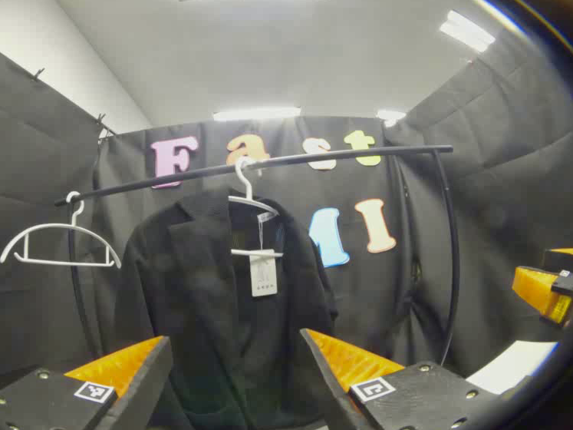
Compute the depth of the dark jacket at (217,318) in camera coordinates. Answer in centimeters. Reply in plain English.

Close to 30.5 centimeters.

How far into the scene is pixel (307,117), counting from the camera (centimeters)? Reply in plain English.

That's 147.9 centimeters.

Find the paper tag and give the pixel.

(265,273)

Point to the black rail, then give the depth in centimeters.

(265,163), 47.9 centimeters

